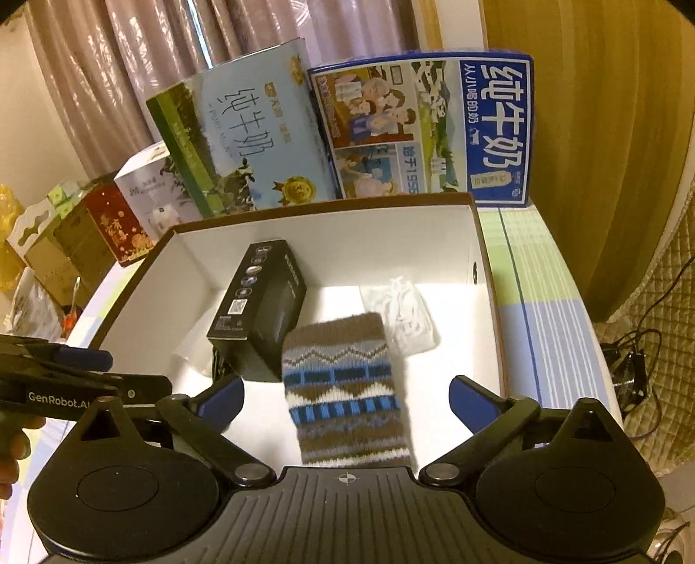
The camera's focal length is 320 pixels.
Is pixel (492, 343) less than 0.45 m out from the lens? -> yes
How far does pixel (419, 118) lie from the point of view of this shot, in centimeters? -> The camera is 35.9 cm from pixel (419, 118).
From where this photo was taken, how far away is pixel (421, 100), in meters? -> 0.341 m from the camera.
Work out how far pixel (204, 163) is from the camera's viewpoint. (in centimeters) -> It's about 39.3 cm away.
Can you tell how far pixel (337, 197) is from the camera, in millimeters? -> Its depth is about 462 mm.
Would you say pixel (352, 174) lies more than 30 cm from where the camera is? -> yes
